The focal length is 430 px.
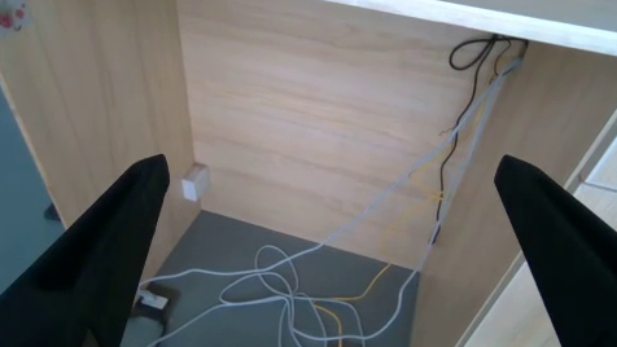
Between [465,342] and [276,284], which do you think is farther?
[276,284]

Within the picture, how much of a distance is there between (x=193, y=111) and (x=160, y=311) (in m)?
0.549

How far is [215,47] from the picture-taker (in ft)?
3.128

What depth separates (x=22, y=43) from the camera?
62.9 centimetres

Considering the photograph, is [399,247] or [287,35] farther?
[399,247]

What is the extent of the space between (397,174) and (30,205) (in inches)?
46.96

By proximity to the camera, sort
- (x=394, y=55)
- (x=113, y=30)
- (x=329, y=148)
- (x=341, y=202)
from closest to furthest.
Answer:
1. (x=113, y=30)
2. (x=394, y=55)
3. (x=329, y=148)
4. (x=341, y=202)

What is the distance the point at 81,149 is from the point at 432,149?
0.751 meters

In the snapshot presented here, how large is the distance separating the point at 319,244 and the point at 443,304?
0.495 m

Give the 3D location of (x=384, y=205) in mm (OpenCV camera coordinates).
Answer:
(204, 88, 1132)

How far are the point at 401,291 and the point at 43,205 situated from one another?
3.862 ft

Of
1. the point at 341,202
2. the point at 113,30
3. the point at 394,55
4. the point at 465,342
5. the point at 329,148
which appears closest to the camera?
the point at 465,342

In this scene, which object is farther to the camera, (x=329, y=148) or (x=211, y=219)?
(x=211, y=219)

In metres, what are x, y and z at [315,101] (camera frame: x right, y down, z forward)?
(0.016, -0.164, 0.977)

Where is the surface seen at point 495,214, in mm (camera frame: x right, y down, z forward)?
(306, 68, 686)

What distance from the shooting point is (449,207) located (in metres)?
1.026

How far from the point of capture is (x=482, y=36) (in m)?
0.797

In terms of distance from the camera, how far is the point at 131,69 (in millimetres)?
858

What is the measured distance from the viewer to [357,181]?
110.4 cm

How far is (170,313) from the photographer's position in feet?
3.701

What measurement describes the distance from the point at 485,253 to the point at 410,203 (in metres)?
0.427

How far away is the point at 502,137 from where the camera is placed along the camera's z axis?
0.744 metres

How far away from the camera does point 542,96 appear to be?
60.2 centimetres
